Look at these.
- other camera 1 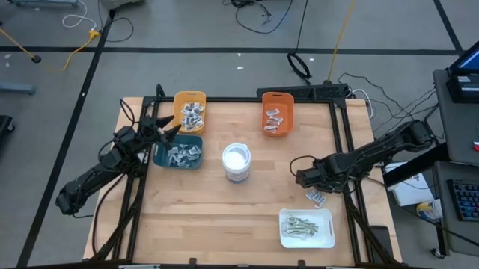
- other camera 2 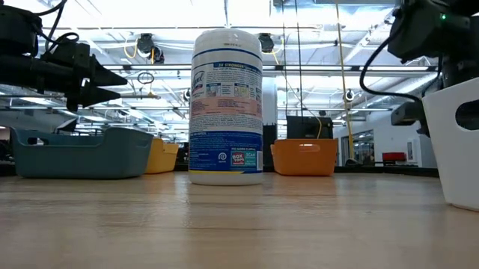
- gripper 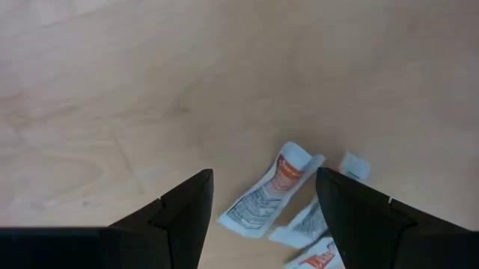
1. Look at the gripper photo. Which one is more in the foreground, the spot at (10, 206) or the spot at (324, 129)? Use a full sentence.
Comparing the spot at (10, 206) with the spot at (324, 129), the nearer to the camera is the spot at (324, 129).
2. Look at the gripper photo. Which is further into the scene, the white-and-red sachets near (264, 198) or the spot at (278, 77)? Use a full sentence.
Comparing the white-and-red sachets near (264, 198) with the spot at (278, 77), the object at greater depth is the white-and-red sachets near (264, 198).
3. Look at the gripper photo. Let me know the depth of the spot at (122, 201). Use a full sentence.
From where the picture was taken, the spot at (122, 201) is about 13.2 centimeters away.
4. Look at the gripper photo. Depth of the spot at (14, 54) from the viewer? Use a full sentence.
The camera is separated from the spot at (14, 54) by 10.0 centimeters.
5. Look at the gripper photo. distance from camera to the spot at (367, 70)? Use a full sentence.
The camera sees the spot at (367, 70) at a depth of 9.7 centimeters.
